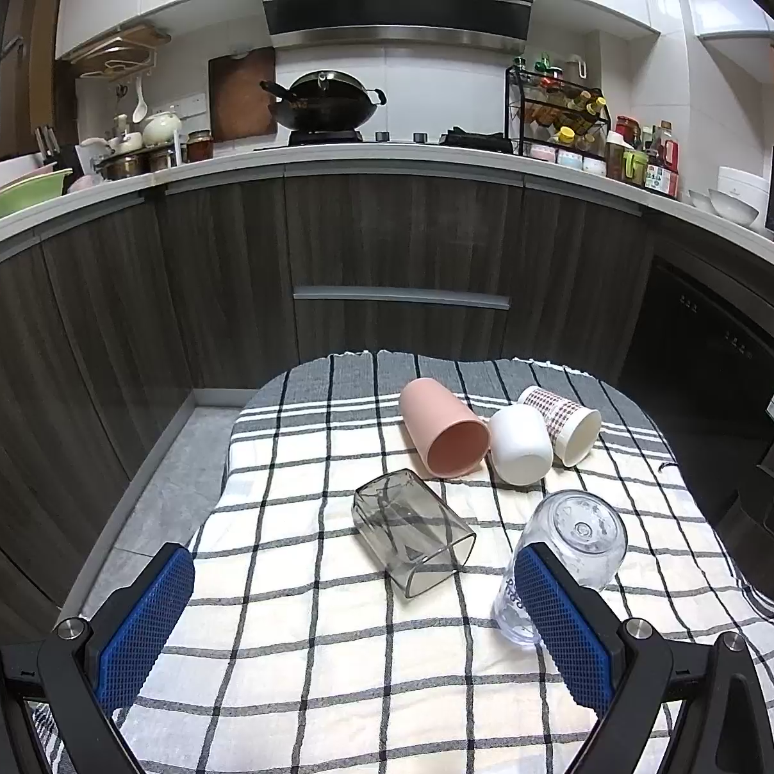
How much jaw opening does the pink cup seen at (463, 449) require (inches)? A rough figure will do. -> roughly 3 inches
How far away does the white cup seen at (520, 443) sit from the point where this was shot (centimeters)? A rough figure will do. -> roughly 37 centimeters
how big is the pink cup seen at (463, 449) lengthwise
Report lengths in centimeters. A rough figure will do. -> roughly 12 centimeters
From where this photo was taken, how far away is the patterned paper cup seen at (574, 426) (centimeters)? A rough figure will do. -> roughly 37 centimeters
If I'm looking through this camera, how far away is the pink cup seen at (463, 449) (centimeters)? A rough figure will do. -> roughly 41 centimeters
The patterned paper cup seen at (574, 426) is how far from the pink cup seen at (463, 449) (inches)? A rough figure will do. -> roughly 5 inches
